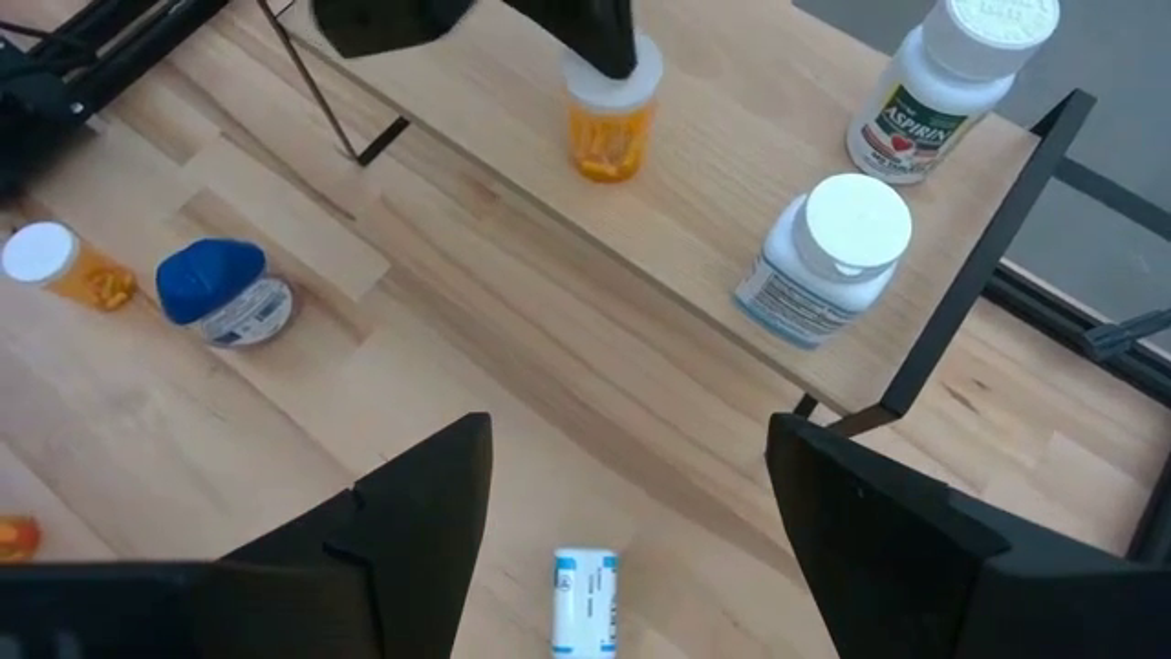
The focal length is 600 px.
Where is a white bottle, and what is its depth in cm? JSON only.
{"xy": [948, 75], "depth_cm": 24.9}
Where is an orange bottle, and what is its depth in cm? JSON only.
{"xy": [55, 262], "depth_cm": 39.7}
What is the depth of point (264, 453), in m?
0.421
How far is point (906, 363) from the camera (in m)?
0.253
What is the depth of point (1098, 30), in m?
1.540
